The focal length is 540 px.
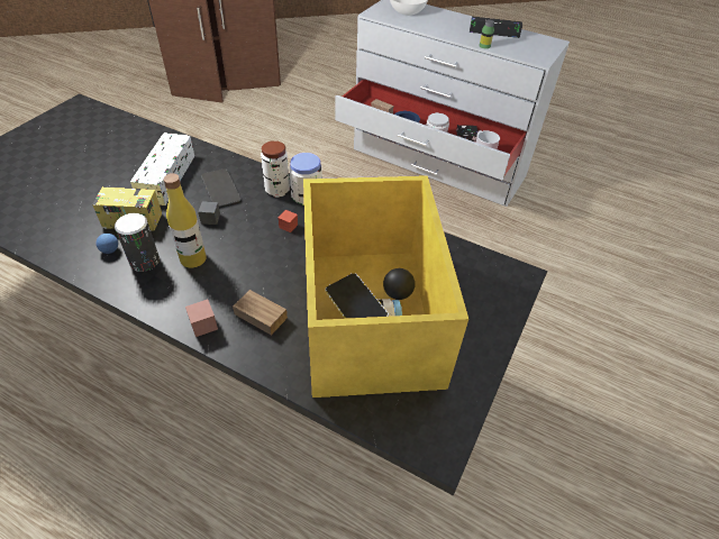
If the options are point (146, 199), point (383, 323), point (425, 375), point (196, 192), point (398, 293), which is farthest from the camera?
point (196, 192)

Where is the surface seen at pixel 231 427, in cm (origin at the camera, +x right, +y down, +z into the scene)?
(-38.4, 47.5, 161.6)

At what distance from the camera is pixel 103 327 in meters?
1.849

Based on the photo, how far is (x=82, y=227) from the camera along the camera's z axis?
4.273 feet

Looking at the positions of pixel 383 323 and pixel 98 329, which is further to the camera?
pixel 98 329

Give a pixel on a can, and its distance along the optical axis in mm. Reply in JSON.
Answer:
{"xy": [137, 241], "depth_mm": 1143}

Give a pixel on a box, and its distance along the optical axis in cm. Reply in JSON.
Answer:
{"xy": [163, 163], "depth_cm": 137.7}

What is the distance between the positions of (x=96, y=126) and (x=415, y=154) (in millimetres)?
1333

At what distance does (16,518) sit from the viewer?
1420mm

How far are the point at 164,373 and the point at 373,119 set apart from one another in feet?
4.147

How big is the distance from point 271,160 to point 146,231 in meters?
0.347

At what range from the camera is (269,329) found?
3.585ft

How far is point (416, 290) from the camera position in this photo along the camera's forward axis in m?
1.198

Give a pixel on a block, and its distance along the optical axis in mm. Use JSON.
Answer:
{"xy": [209, 212], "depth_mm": 1297}

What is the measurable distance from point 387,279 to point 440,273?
14.7 cm

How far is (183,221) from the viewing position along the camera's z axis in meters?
1.125

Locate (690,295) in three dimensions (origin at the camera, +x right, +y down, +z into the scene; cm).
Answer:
(126.0, 10.1, 204.4)

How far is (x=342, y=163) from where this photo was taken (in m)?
2.542

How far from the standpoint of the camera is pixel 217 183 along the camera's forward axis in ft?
4.666

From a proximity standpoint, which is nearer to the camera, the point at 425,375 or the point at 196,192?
the point at 425,375
